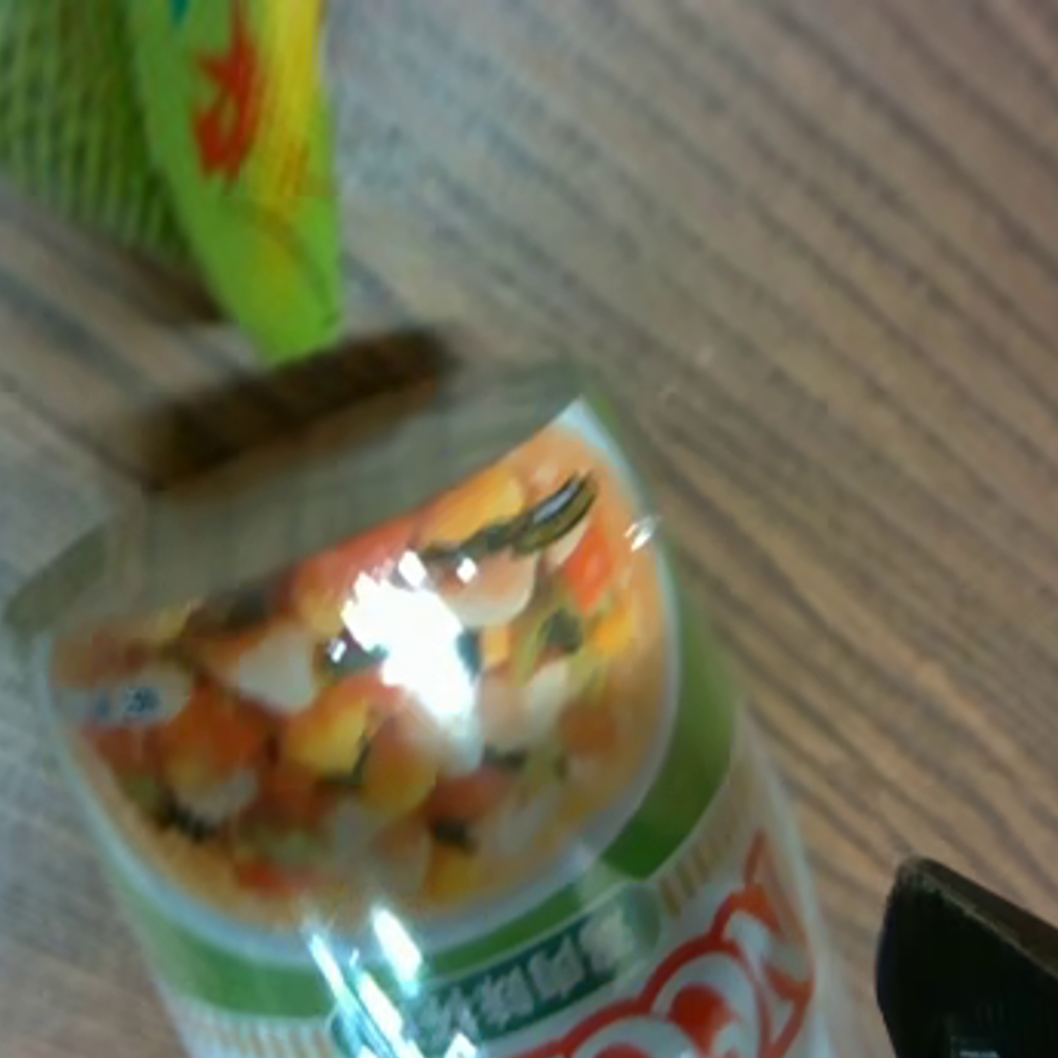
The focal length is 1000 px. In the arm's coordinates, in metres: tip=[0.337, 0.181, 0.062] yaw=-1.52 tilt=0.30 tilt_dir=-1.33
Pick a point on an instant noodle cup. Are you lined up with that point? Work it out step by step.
Instant noodle cup: pixel (412, 746)
Spot straight below the gripper: (421, 905)
Error right in the picture ≈ 0.001 m
Error up in the picture ≈ 0.015 m
Picture right, in the arm's axes = (cos(yaw), sin(yaw)) = (cos(-1.52), sin(-1.52)) = (0.051, -0.999)
Picture up, in the arm's axes = (-sin(yaw), cos(yaw)) = (0.999, 0.051)
Move = error right × picture right + error up × picture up = 0.001 × (0.051, -0.999) + 0.015 × (0.999, 0.051) = (0.015, 0.000) m
Target = tip + move = (0.337, 0.181) + (0.015, 0.000) = (0.352, 0.181) m
Distance to move = √(0.015² + 0.000²) = 0.015 m
Lined up (within 0.02 m)? 0.015 < 0.02, so yes
